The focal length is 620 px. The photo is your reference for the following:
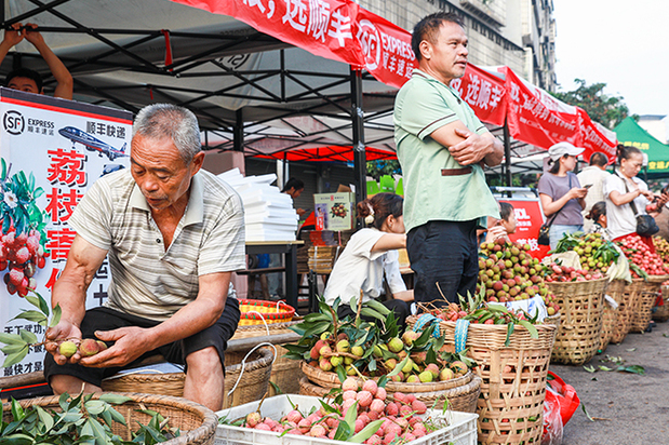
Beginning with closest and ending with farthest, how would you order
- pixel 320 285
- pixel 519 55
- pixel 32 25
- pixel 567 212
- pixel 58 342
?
pixel 58 342 < pixel 32 25 < pixel 567 212 < pixel 320 285 < pixel 519 55

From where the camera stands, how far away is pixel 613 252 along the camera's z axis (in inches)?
234

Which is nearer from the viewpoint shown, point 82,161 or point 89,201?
point 89,201

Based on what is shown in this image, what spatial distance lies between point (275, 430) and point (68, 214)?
1.64 m

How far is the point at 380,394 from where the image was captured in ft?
7.45

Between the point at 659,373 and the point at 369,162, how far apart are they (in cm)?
1122

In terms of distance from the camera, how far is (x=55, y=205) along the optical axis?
298 centimetres

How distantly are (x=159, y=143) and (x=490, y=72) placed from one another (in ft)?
18.7

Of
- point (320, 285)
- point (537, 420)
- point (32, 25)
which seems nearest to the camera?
point (537, 420)

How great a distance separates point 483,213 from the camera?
331 centimetres

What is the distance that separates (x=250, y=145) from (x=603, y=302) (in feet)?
27.2

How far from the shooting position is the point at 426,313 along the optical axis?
3.12 m

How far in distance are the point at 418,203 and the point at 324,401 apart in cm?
137

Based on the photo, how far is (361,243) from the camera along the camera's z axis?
4201 mm

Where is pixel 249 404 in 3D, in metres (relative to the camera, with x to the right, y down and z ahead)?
(-0.31, 0.67, 2.27)

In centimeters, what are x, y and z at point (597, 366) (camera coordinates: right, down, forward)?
(225, 124, 533)

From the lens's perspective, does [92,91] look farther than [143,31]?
Yes

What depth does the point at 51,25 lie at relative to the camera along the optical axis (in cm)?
557

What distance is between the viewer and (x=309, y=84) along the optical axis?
820cm

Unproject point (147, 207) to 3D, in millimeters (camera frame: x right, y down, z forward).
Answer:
(-728, -57, 2429)

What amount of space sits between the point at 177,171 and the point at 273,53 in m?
5.47

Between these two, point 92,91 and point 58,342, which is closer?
point 58,342

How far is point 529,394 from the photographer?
2955 millimetres
